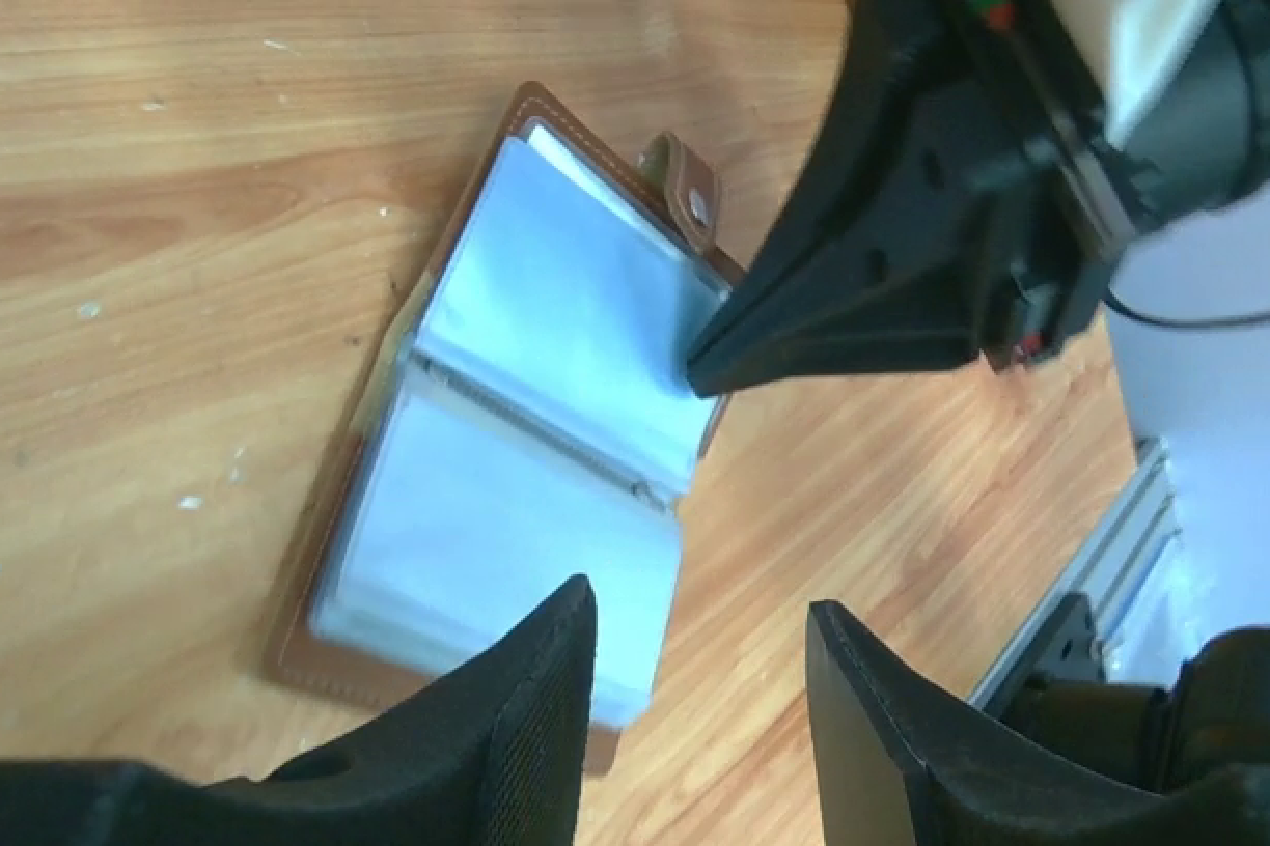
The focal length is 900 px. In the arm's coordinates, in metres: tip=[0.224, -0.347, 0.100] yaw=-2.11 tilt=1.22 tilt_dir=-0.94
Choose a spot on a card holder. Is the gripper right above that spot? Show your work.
Card holder: at (667, 185)
Where the gripper would land: (451, 624)
Error right in the image ≈ 0.051 m
Error up in the image ≈ 0.125 m
Image right, in the arm's axes = (cos(yaw), sin(yaw)) = (cos(-2.11), sin(-2.11)) = (-0.513, -0.858)
Image up, in the arm's axes = (-sin(yaw), cos(yaw)) = (0.858, -0.513)
Move = error right * image right + error up * image up = 0.051 * (-0.513, -0.858) + 0.125 * (0.858, -0.513) = (0.081, -0.108) m
Goal = tip + move = (0.224, -0.347) + (0.081, -0.108) = (0.305, -0.455) m
Distance to move = sqrt(0.081^2 + (-0.108)^2) = 0.135 m
Lined up (within 0.02 m)? 0.135 >= 0.02, so no
